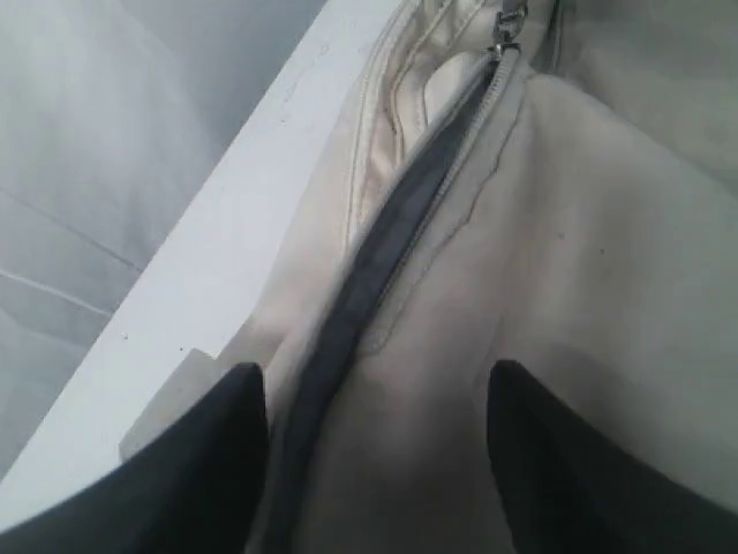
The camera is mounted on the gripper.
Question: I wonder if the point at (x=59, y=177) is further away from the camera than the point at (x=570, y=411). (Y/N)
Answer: Y.

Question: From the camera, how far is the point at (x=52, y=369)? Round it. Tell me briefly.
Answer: Looks like 48 cm.

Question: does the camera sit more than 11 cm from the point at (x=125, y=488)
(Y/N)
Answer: N.

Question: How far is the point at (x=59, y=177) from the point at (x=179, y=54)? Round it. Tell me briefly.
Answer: ~14 cm

